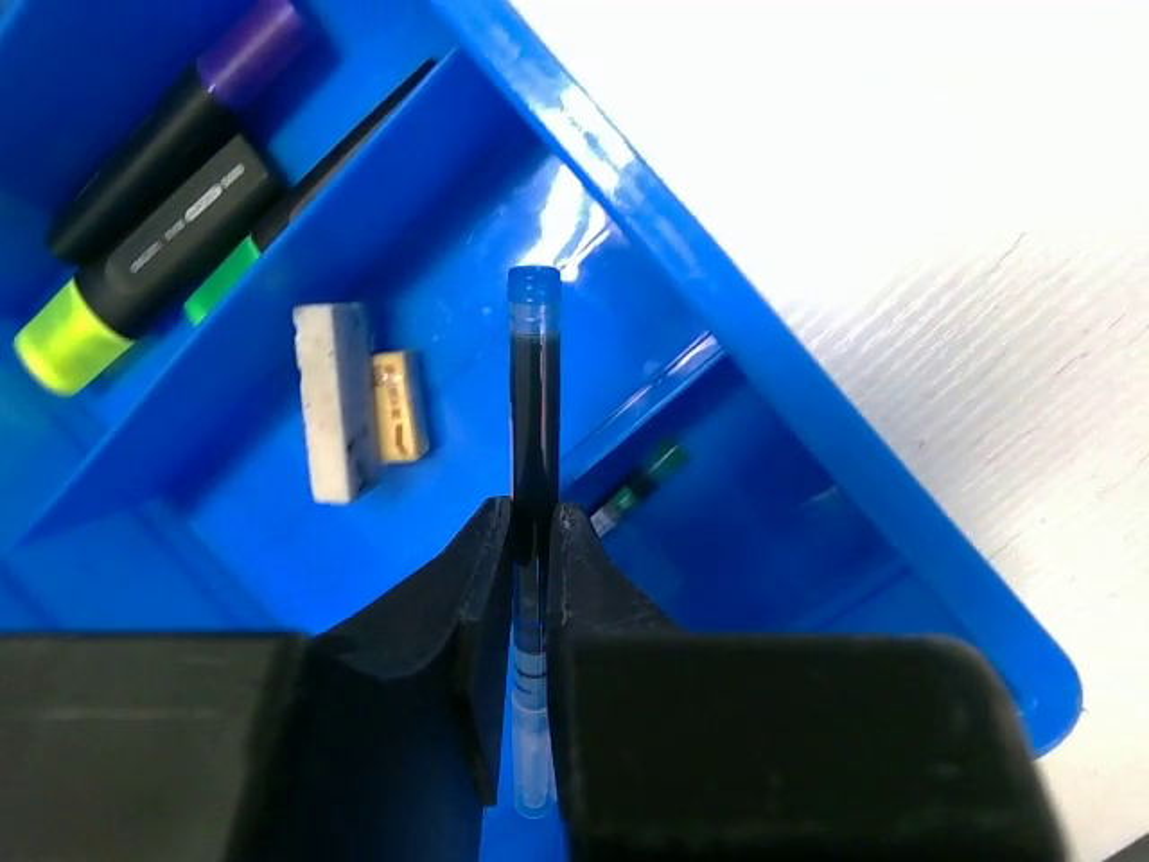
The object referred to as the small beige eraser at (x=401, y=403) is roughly 33 millimeters long.
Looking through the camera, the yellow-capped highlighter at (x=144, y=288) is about 212 millimeters away.
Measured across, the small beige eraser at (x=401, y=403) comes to 14 millimeters.
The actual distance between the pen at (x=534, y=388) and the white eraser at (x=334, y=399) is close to 79 millimeters.
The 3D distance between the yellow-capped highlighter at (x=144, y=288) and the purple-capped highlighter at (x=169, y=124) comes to 48 millimeters.
